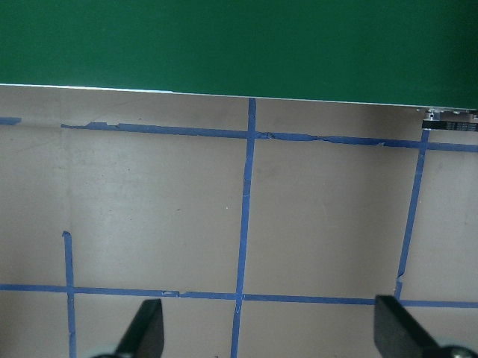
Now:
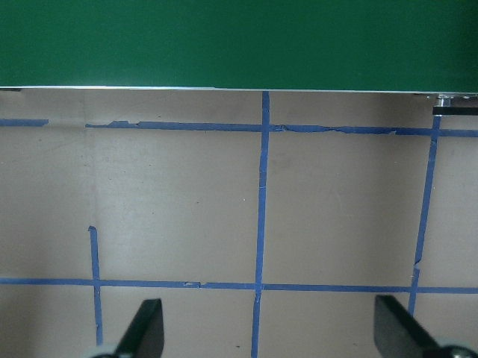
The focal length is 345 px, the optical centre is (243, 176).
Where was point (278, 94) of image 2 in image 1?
[265, 101]
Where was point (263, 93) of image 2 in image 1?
[249, 99]
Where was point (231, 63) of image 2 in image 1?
[217, 67]
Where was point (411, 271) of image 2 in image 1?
[393, 284]
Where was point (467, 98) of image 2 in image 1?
[457, 113]
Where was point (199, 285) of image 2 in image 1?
[177, 294]
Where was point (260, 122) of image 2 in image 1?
[246, 129]
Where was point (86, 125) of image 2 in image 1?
[61, 125]
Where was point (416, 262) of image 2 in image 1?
[399, 275]
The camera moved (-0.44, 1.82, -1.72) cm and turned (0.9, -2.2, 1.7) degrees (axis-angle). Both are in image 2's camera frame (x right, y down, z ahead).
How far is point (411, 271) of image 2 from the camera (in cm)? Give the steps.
Match in image 1: (393, 284)
Lens distortion: small
With the camera's turn undone = (393, 284) rotated by (-0.9, 2.2, -1.7) degrees = (413, 287)
Shift in y = 287 - 271 = 16 px
Pixels from centre = 287 - 176 = 111 px
Depth = (focal length * move down - pixels from centre * move ahead) / shift = (345 * 1.82 - 111 * (-1.72)) / 16 = (627.9 - (-190.92)) / 16 = 818.82 / 16 = 51.2 cm
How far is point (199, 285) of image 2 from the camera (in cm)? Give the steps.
Match in image 1: (177, 294)
Lens distortion: small
With the camera's turn undone = (177, 294) rotated by (-0.9, 2.2, -1.7) degrees = (194, 301)
Shift in y = 301 - 285 = 16 px
Pixels from centre = 301 - 176 = 125 px
Depth = (focal length * move down - pixels from centre * move ahead) / shift = (345 * 1.82 - 125 * (-1.72)) / 16 = (627.9 - (-215)) / 16 = 842.9 / 16 = 52.7 cm
